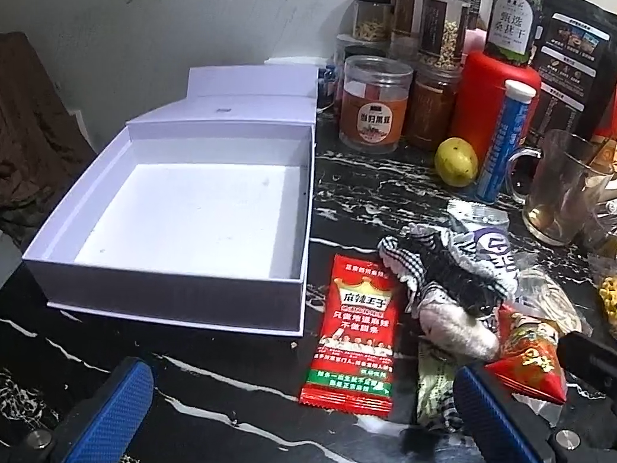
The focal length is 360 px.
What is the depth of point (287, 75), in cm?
55.1
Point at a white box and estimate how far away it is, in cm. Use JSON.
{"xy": [186, 224], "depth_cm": 33.6}
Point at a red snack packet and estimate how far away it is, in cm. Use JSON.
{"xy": [351, 369], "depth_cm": 23.1}
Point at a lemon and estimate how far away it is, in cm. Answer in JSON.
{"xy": [456, 163], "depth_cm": 36.9}
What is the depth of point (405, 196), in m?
0.385
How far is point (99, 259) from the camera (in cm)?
30.0
